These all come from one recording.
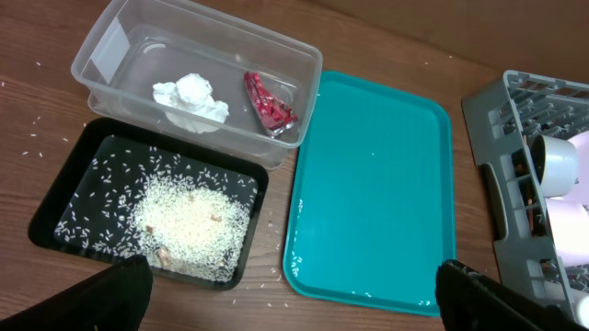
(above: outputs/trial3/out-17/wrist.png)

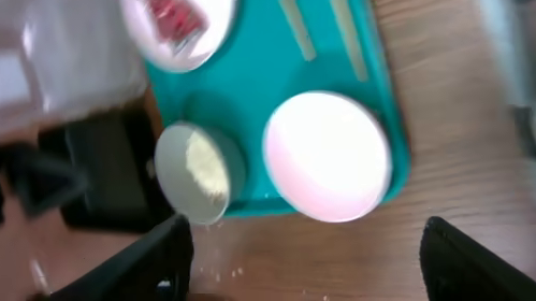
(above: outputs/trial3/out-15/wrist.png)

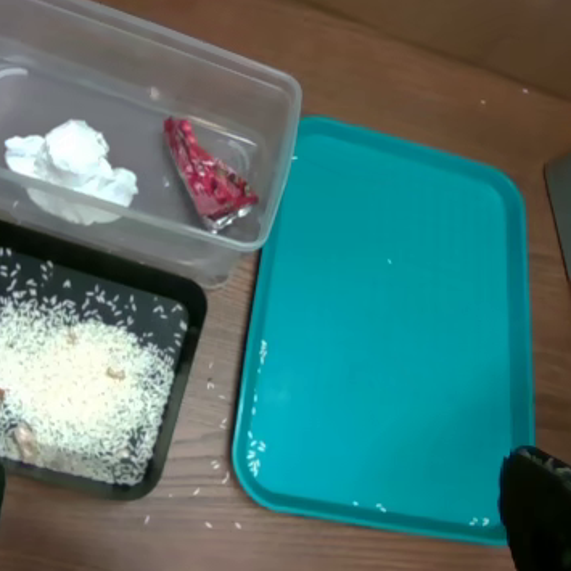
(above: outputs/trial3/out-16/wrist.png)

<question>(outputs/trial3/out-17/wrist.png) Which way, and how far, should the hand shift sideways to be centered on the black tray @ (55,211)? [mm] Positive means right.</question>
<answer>-316</answer>
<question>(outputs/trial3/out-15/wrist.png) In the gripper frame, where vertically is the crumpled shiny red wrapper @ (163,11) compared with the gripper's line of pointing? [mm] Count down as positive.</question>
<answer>-4</answer>
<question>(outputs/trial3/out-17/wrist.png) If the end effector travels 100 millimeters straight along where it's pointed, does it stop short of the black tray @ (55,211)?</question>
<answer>Yes.</answer>
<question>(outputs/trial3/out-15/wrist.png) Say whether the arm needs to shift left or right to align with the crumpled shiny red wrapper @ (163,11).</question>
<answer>left</answer>
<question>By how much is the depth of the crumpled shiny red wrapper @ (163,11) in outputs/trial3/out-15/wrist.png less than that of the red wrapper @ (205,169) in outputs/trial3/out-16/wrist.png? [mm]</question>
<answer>106</answer>
